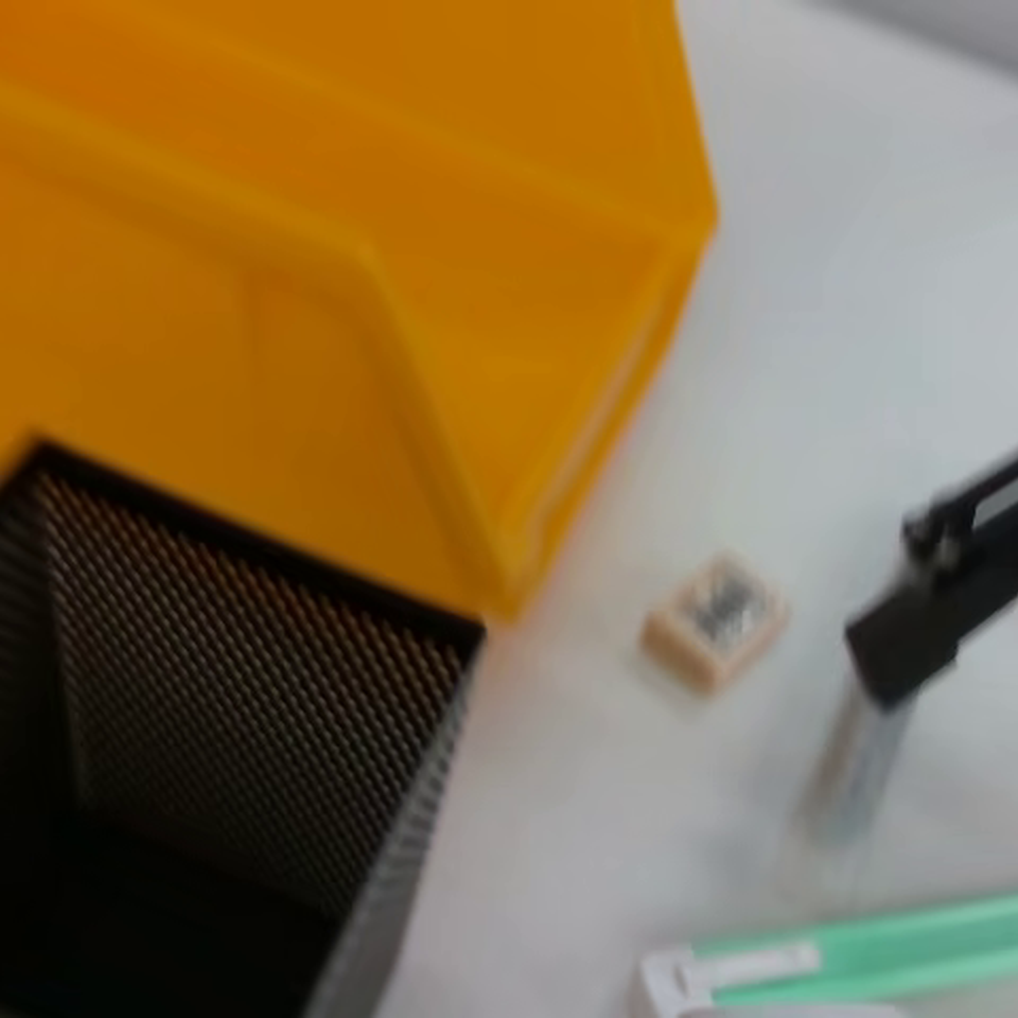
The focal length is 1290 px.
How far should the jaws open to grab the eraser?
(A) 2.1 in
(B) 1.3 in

B

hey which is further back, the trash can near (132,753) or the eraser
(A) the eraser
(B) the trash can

A

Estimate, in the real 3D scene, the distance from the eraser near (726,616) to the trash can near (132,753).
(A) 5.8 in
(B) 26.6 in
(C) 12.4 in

A

